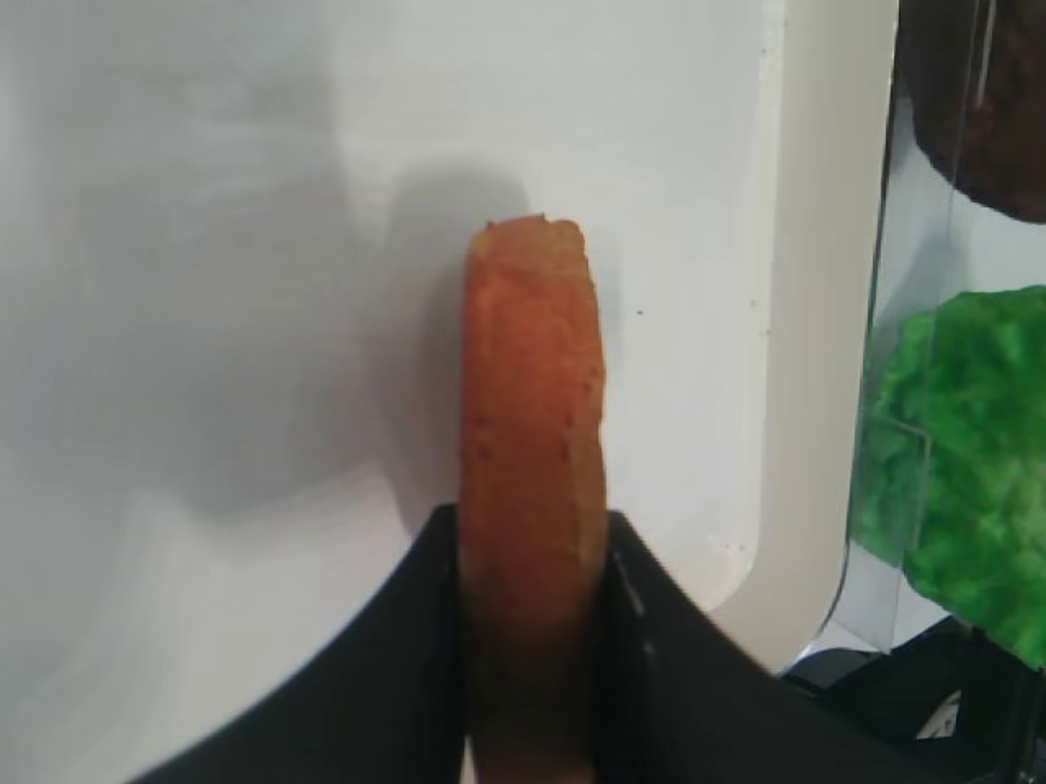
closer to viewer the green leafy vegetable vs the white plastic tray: the white plastic tray
